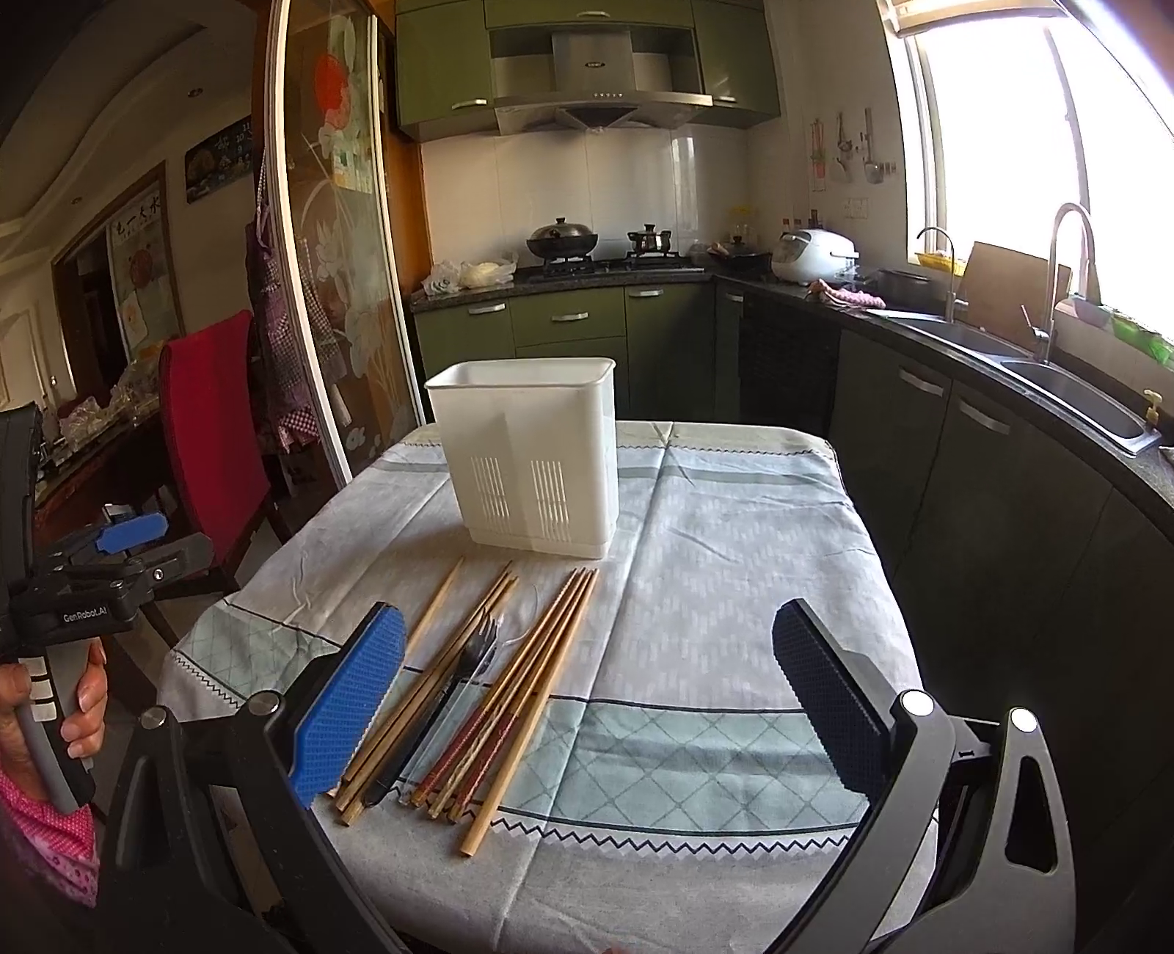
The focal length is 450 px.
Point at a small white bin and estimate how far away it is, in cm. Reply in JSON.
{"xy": [527, 428], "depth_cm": 32.4}
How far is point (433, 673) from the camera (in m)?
0.285
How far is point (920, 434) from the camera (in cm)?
74.7
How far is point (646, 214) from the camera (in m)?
2.001
